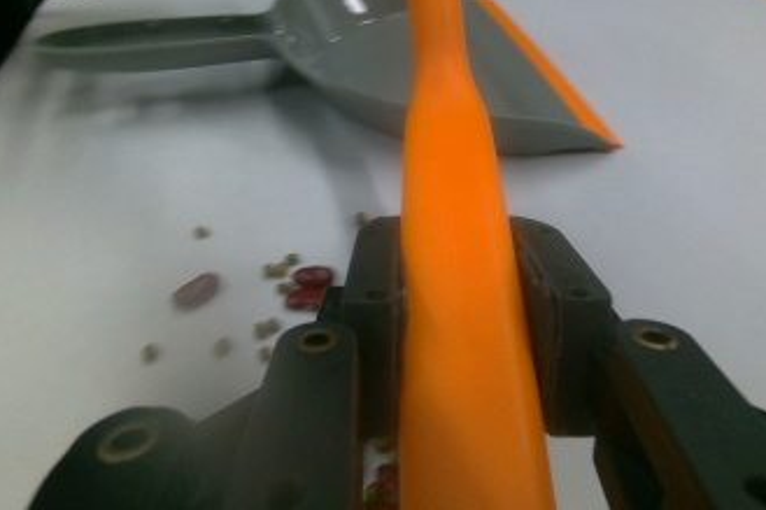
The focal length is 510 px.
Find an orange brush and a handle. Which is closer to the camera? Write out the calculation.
Orange brush: pixel (473, 450), depth ≈ 6.8 cm
Handle: pixel (154, 45), depth ≈ 22.7 cm
Comparison: 6.8 < 22.7
Closer: orange brush
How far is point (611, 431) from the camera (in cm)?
6.9
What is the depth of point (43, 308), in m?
0.17
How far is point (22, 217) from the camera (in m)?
0.20
